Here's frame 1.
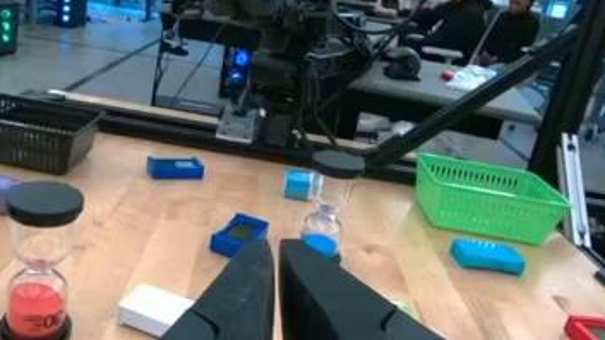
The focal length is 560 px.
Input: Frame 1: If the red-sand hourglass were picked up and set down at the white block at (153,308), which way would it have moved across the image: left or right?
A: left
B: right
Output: B
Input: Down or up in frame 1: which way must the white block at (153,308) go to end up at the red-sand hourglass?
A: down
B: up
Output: B
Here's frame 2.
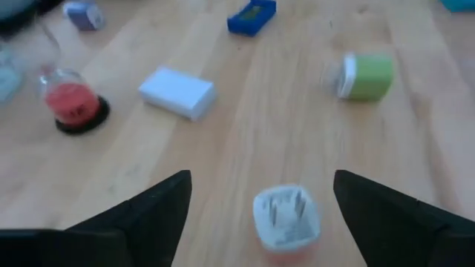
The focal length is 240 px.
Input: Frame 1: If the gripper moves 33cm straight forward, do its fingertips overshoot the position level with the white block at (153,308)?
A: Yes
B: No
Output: A
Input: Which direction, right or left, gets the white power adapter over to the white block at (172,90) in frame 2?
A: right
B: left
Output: B
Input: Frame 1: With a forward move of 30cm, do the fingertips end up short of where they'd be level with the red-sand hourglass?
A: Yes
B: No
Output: B
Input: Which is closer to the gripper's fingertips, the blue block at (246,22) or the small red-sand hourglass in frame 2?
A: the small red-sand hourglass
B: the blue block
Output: A
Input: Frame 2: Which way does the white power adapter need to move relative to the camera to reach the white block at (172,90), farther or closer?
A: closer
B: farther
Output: B
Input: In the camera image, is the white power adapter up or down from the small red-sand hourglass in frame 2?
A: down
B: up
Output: A
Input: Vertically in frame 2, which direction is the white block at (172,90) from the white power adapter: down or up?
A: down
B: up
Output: B
